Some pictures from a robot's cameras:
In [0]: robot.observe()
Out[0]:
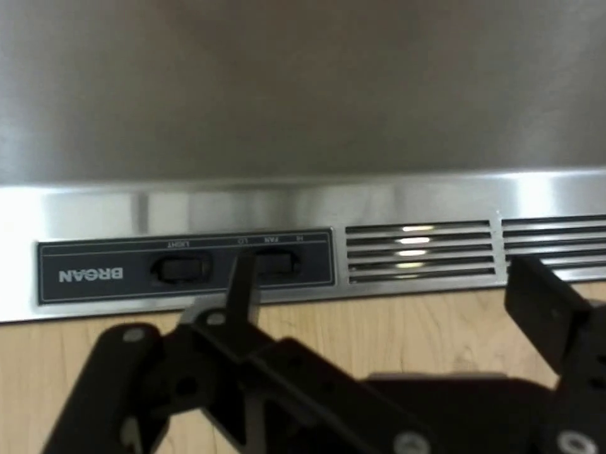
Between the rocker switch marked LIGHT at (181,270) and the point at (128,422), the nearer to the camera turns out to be the point at (128,422).
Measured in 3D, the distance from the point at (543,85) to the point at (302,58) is 98 millimeters.
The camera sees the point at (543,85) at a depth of 182 millimeters.
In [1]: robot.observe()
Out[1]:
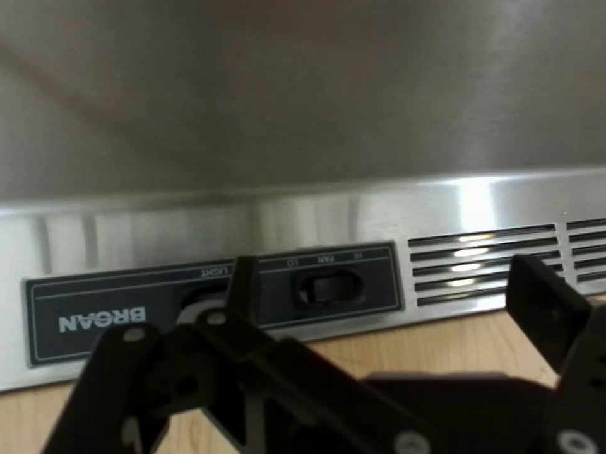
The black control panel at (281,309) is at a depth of 186 millimeters.
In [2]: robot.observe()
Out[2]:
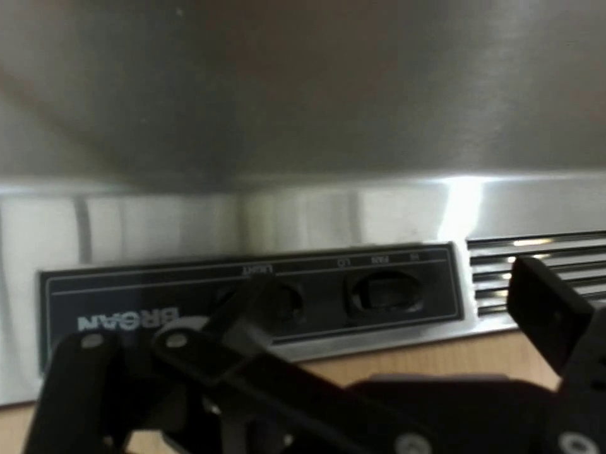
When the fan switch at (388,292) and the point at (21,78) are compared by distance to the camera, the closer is the point at (21,78).
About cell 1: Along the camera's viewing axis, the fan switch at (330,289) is 188 millimeters out.
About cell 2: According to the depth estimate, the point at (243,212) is 158 millimeters from the camera.
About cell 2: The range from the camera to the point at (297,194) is 165 millimeters.
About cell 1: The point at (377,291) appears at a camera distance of 198 millimeters.
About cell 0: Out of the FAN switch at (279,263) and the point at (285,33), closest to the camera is the point at (285,33).
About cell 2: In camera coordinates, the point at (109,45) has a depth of 100 millimeters.
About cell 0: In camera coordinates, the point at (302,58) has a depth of 155 millimeters.
